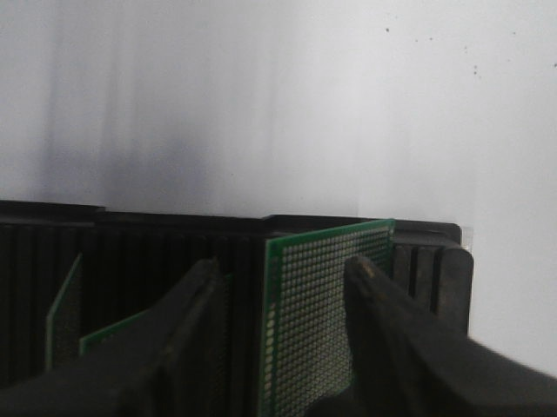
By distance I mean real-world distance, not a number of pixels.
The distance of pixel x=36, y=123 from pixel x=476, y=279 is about 23.9 cm.
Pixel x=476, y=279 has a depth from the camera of 21.1 cm.
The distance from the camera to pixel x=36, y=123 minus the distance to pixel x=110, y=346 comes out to 14.9 cm.
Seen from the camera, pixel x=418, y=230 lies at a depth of 21.2 cm.
